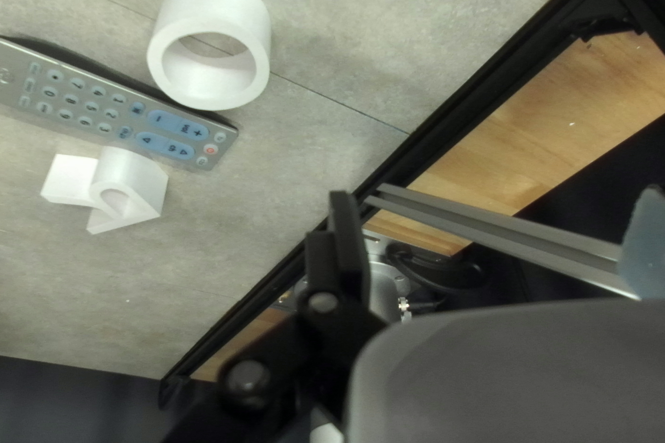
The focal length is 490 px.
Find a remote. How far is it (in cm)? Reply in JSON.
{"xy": [41, 79], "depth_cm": 28.9}
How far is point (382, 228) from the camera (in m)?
0.463
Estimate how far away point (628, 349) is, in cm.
7.7
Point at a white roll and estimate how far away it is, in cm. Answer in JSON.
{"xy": [212, 5], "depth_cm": 25.4}
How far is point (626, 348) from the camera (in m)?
0.078
